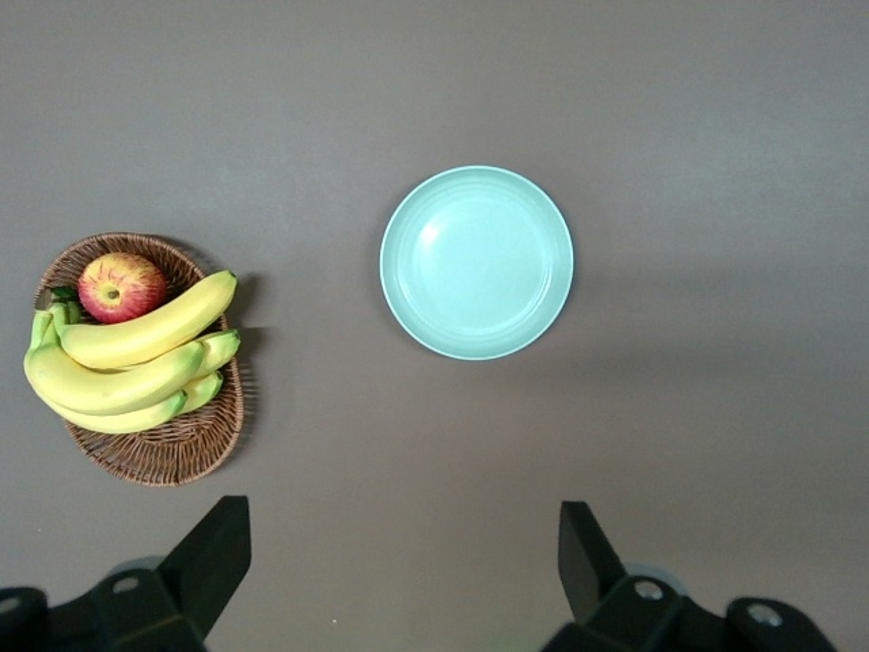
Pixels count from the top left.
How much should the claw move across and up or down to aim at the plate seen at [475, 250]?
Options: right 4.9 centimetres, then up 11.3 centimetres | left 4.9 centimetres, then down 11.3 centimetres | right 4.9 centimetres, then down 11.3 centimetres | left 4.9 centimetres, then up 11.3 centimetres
right 4.9 centimetres, then up 11.3 centimetres
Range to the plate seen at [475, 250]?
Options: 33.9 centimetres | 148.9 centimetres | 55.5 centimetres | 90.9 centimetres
55.5 centimetres
